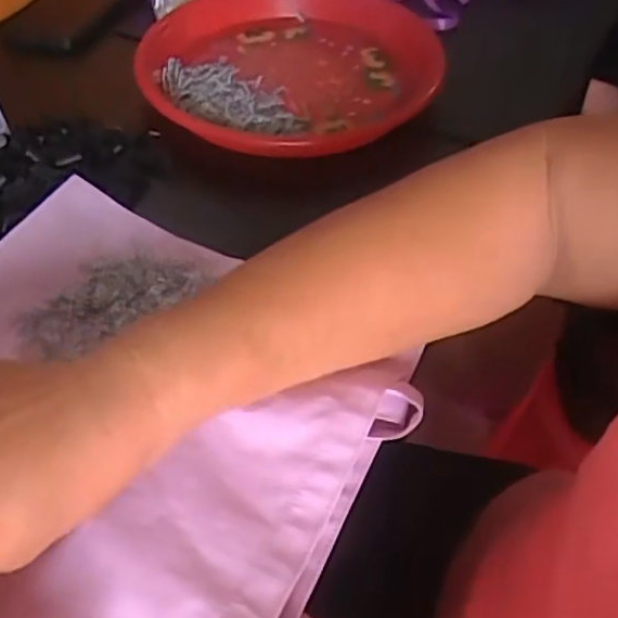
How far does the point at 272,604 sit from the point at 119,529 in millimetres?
71

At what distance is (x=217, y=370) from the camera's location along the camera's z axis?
0.283 meters

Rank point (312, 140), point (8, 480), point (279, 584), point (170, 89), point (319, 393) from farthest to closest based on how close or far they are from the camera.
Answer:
1. point (170, 89)
2. point (312, 140)
3. point (319, 393)
4. point (279, 584)
5. point (8, 480)

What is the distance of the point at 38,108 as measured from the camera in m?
0.644

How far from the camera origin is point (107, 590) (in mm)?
284

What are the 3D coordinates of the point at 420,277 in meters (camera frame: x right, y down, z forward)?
(0.049, -0.015, 0.314)

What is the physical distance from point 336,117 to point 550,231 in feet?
0.829

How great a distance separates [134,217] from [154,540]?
8.38 inches

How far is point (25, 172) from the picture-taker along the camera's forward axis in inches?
17.58

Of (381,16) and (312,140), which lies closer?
(312,140)

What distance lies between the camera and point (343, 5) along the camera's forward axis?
24.51 inches

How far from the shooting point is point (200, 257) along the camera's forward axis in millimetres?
425

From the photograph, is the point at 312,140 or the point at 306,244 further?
the point at 312,140

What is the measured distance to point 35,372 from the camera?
274mm

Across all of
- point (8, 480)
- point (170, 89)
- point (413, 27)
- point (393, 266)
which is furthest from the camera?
point (413, 27)

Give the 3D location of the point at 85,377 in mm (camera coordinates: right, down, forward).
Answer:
(-85, 26, 269)

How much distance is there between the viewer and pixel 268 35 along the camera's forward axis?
61.3 cm

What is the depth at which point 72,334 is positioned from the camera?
0.385 m

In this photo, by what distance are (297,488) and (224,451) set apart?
0.038 m

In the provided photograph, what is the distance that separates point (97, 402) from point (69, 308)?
0.488ft

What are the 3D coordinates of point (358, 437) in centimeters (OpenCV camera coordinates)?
(2.2, 5.8, 32.8)

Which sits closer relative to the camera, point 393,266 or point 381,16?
point 393,266

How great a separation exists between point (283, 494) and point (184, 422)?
0.062 m
